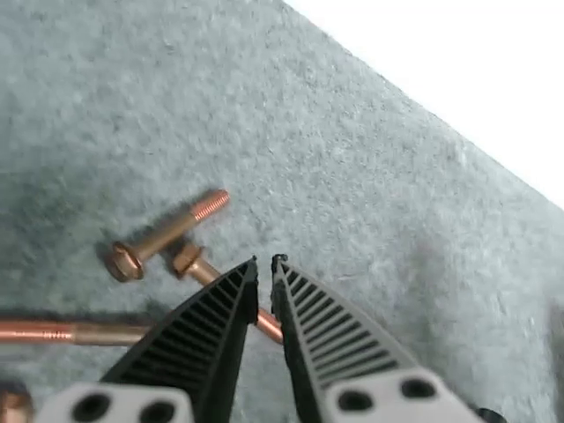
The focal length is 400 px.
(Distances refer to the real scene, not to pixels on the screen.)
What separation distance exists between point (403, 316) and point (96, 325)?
0.18 meters

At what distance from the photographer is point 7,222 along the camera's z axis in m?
0.17

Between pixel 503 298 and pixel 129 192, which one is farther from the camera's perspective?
pixel 503 298

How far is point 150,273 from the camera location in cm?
19.4

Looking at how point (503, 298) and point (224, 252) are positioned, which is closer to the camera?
point (224, 252)

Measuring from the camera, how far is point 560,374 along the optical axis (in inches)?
12.63

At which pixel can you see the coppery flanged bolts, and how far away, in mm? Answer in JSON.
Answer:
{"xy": [167, 233], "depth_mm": 197}

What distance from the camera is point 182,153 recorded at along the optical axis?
23.0 centimetres

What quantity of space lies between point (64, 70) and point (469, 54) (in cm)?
30.1

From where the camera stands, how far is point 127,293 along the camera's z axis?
0.609 feet

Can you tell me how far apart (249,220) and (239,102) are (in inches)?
3.38

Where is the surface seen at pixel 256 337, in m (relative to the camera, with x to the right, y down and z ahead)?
(-0.014, 0.066, 0.208)

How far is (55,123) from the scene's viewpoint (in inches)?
7.89

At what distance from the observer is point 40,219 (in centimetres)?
18.0

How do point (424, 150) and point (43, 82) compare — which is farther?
point (424, 150)

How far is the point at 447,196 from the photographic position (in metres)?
0.34

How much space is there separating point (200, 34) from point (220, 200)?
127 mm

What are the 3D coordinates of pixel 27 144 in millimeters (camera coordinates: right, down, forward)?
(-121, -32, 190)
